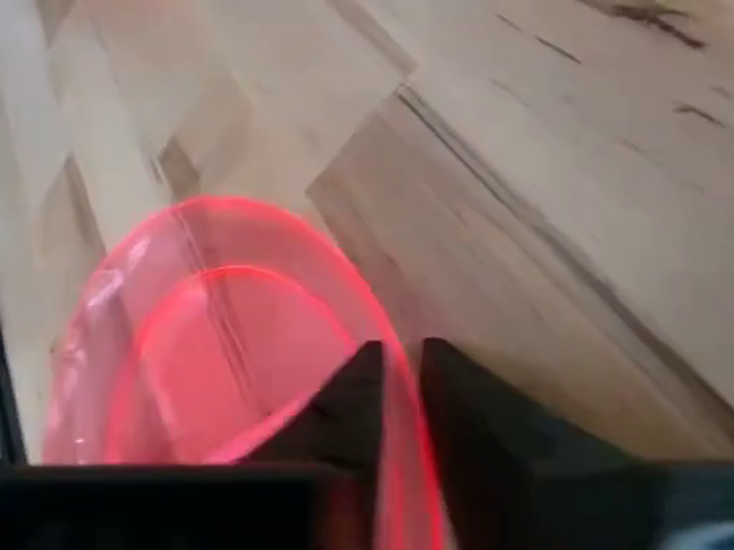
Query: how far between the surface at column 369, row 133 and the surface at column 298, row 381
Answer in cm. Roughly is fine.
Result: 6cm or so.
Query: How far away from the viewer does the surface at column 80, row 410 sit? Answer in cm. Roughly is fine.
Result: 16cm from the camera.
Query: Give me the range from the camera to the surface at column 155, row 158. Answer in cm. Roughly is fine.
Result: I'd estimate 15cm.
